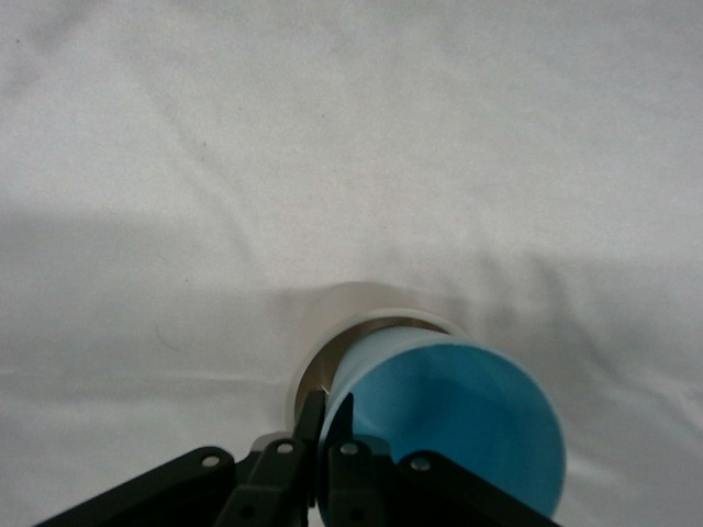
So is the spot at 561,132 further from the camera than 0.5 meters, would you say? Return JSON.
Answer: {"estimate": false}
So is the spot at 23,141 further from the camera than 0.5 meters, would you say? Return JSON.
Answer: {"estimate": false}
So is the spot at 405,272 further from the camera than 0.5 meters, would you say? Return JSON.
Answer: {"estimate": false}
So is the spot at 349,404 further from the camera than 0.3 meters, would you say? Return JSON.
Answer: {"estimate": false}
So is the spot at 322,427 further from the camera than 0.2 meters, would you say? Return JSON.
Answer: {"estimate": false}
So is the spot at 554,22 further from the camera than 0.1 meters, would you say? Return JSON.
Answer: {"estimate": true}
